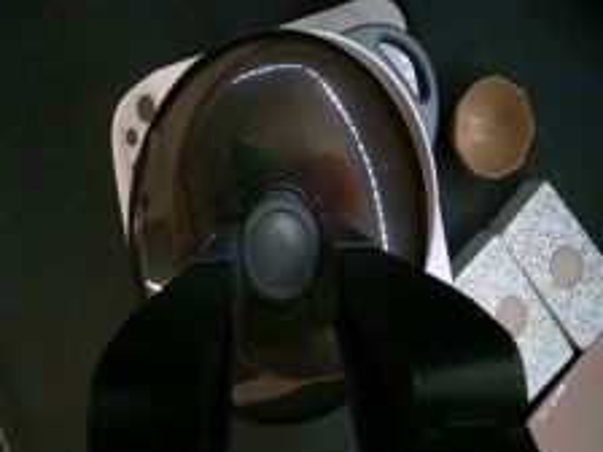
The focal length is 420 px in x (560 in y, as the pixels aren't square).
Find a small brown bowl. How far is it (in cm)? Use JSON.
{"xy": [491, 135], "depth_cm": 25.7}
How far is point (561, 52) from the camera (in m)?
0.265
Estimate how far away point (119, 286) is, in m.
0.275
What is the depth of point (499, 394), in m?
0.071
